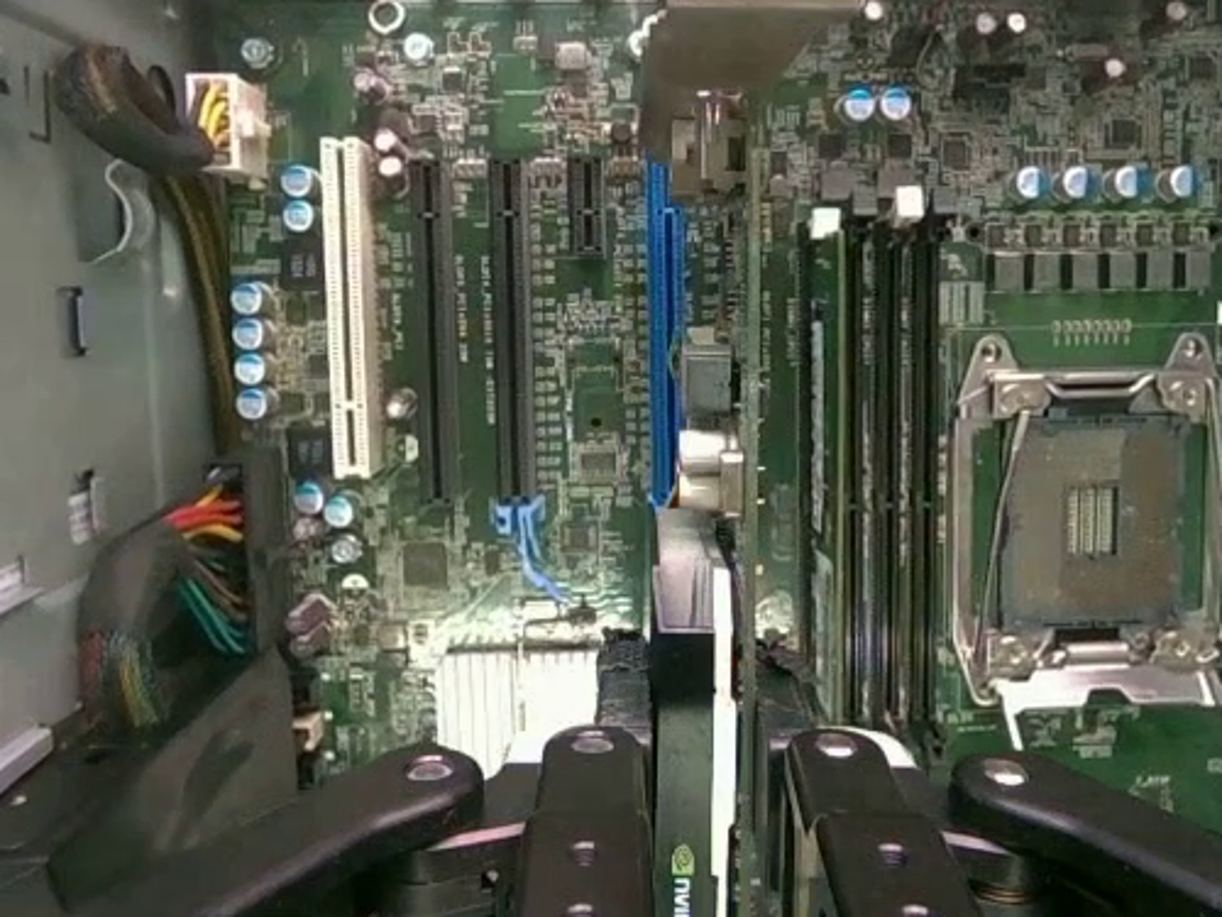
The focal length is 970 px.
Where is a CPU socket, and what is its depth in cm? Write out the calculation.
Position in the image: (1088, 524)
Edge pixels: (1091, 369), (1100, 690)
Span in pixels = sqrt((1100 - 1091)^2 + (690 - 369)^2) = 321 px
Actual span ≈ 8.7 cm
Depth = focal length * actual span / span in pixels = 970 * 8.7 / 321 = 26.3 cm
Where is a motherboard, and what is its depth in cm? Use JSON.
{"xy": [1047, 262], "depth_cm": 25.2}
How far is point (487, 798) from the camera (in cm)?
10.1
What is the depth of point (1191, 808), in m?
0.274
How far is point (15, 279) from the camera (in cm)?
17.8
